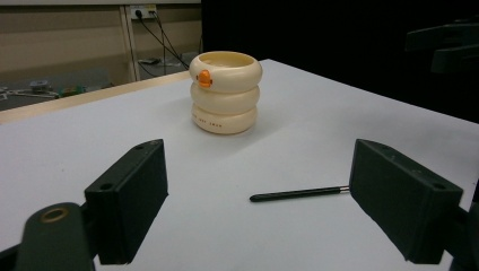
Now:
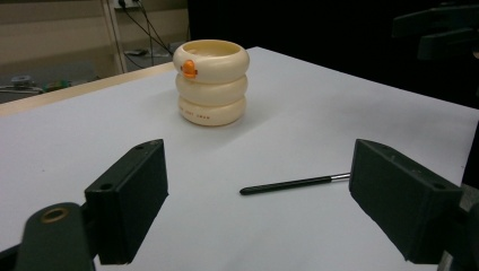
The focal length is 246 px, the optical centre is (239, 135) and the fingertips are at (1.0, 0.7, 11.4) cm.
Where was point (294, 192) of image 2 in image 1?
[302, 201]
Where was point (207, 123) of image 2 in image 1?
[219, 131]
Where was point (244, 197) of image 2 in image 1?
[252, 204]
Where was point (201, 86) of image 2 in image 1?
[215, 95]
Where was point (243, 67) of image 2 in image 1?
[256, 78]
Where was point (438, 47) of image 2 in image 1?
[453, 61]
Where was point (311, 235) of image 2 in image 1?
[318, 244]
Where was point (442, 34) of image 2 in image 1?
[456, 48]
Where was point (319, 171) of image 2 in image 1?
[327, 181]
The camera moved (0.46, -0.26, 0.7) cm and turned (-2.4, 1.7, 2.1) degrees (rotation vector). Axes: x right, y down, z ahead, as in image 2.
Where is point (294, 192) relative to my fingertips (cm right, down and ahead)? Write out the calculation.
In image 1: (302, 201)
Lens distortion: small
Without the rotation = (302, 201) rotated by (2.4, -1.7, -2.1) degrees = (296, 187)
Disparity in y = 187 − 192 = -5 px, too small to triangulate
Depth ≈ 25.8 cm
Right of the camera = (x − centre x) × depth / focal length = (294 − 239) × 25.8 / 246 = 5.8 cm
Down from the camera = (y − centre y) × depth / focal length = (192 − 135) × 25.8 / 246 = 6.0 cm
From the fingertips = (right, down, depth) − fingertips = (5.8, 6.0, 25.8) − (1.0, 0.7, 11.4) = (4.8, 5.3, 14.4) cm
Between the fingers? no
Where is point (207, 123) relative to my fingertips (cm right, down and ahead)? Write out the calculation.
In image 1: (219, 131)
Lens distortion: small
Without the rotation = (219, 131) rotated by (2.4, -1.7, -2.1) degrees = (211, 122)
Disparity in x = 211 − 207 = 4 px, too small to triangulate
Depth ≈ 33.7 cm
Right of the camera = (x − centre x) × depth / focal length = (207 − 239) × 33.7 / 246 = -4.4 cm
Down from the camera = (y − centre y) × depth / focal length = (123 − 135) × 33.7 / 246 = -1.6 cm
From the fingertips = (right, down, depth) − fingertips = (-4.4, -1.6, 33.7) − (1.0, 0.7, 11.4) = (-5.4, -2.3, 22.3) cm
Between the fingers? no
